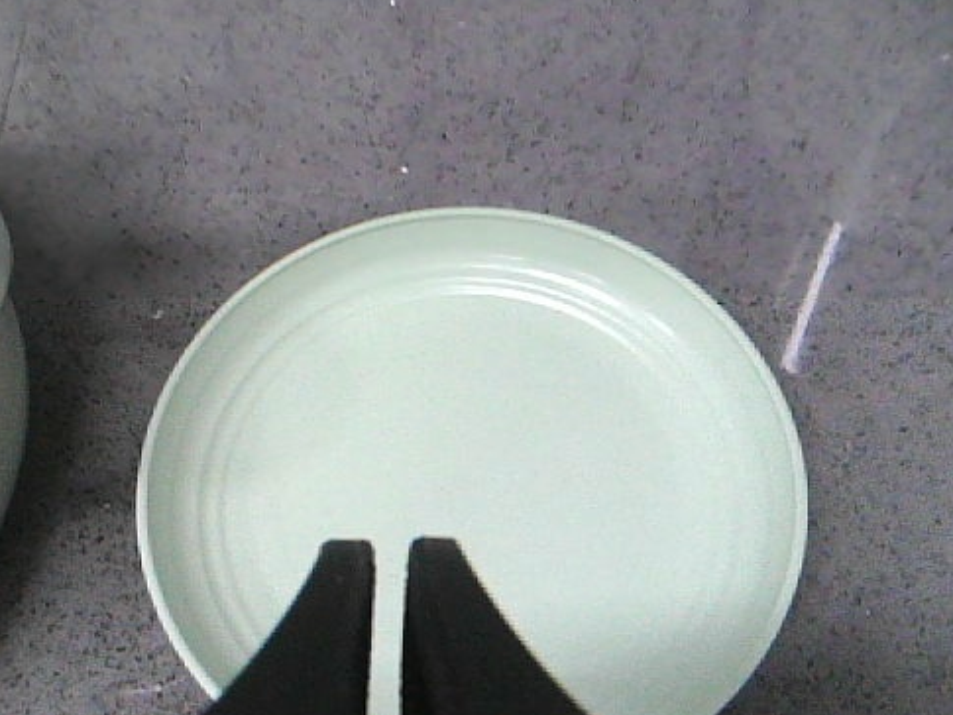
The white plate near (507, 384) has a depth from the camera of 13.2 inches.
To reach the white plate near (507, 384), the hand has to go right.
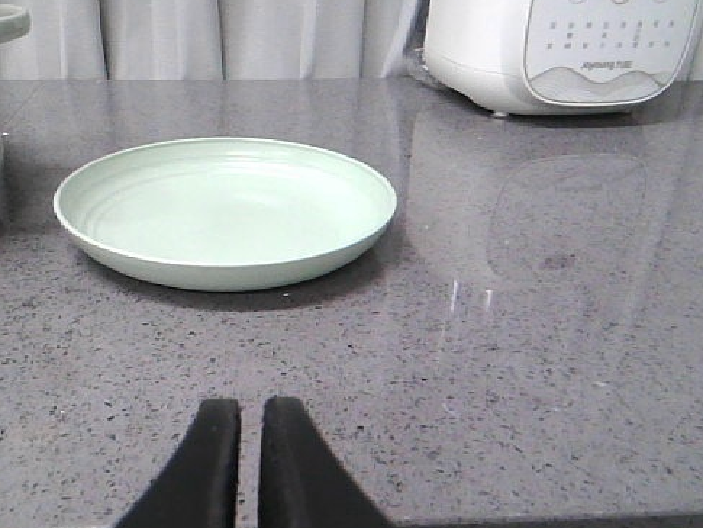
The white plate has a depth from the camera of 17.6 inches.
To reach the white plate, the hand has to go left.
